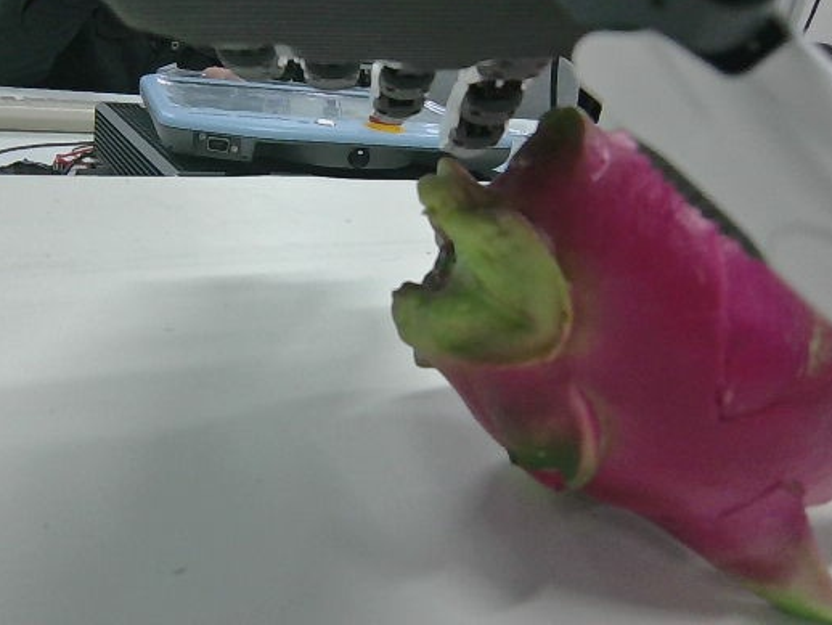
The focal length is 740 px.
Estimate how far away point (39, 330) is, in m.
0.254
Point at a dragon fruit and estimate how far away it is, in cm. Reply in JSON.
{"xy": [615, 336], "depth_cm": 15.0}
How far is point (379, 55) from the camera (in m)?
0.097
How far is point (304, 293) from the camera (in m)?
0.315
